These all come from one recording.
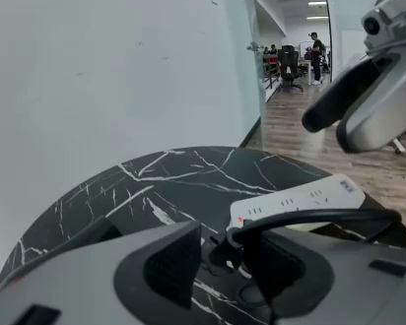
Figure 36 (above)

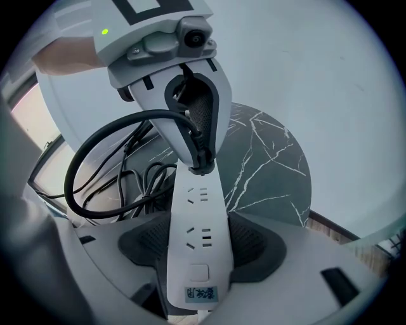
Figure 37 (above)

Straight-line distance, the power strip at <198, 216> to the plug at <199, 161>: 56 millimeters.
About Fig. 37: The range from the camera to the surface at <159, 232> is 64 millimeters.
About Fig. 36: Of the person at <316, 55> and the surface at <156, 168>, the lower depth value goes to the surface at <156, 168>.
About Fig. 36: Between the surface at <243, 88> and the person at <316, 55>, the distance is 2922 millimeters.
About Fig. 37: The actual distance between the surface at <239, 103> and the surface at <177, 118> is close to 486 millimeters.
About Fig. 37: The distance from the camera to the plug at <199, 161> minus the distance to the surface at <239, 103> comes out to -316 millimeters.
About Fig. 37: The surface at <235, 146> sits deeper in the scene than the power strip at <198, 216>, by 105 millimeters.
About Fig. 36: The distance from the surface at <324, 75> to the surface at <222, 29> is 3489 millimeters.
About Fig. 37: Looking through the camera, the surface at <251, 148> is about 183 millimeters away.
